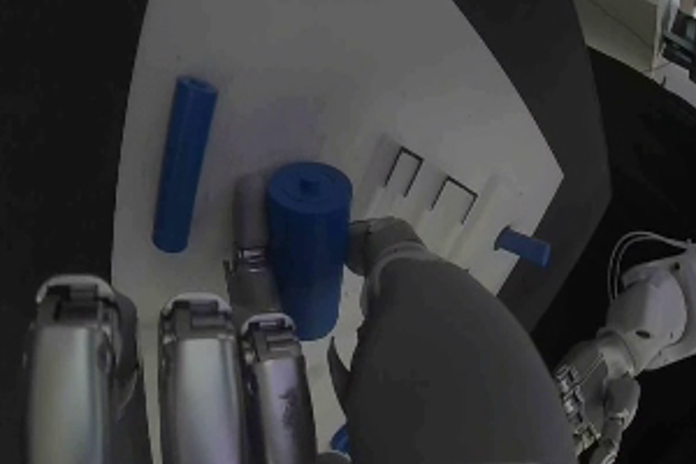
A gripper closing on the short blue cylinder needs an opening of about 3.1cm.
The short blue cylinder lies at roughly 11.4cm from the camera.
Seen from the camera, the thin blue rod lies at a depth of 9.6cm.
